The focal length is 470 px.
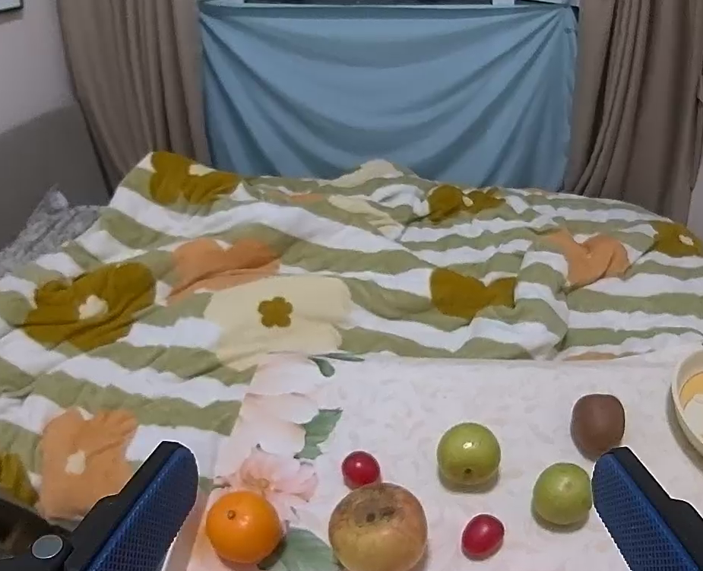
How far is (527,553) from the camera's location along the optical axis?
11.92 inches

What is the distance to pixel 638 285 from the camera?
0.91 meters

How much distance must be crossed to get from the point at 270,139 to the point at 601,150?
1149 millimetres

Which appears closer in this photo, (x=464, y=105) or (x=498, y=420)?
(x=498, y=420)

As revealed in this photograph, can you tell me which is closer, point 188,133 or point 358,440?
point 358,440

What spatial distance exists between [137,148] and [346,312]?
110.0 centimetres

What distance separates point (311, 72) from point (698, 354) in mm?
1452

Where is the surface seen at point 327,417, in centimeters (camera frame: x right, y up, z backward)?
(-2.5, -12.8, -44.7)

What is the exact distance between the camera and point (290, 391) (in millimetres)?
479

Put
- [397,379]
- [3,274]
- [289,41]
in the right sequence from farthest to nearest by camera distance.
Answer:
1. [289,41]
2. [3,274]
3. [397,379]

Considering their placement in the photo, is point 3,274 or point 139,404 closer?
point 139,404

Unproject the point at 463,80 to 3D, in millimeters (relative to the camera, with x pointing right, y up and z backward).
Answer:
(365, 703, -1460)

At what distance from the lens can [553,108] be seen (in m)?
1.46

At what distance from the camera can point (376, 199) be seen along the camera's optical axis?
1.26 m

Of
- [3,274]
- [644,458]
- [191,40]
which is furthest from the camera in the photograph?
[191,40]

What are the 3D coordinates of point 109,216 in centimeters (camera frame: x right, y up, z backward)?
(-61.4, 18.0, -106.6)

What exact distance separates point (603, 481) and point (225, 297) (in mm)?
854

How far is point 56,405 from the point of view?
71.3 centimetres

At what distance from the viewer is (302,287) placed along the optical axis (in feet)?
2.95

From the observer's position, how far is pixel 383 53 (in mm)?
1444

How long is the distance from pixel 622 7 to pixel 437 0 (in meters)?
0.61

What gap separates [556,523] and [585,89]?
4.575ft

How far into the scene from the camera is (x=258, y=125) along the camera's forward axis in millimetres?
1606
